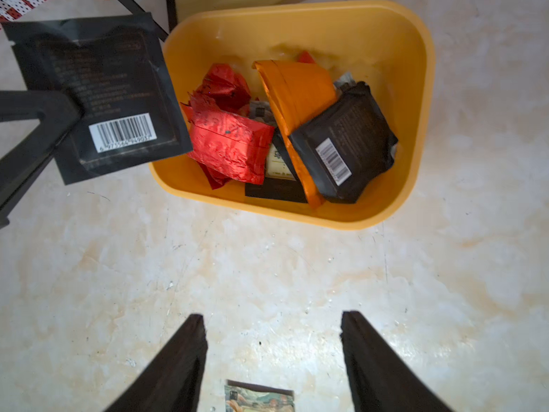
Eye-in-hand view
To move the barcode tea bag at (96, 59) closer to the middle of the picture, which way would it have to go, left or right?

Right.

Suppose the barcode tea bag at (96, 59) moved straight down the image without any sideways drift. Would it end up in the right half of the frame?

No.

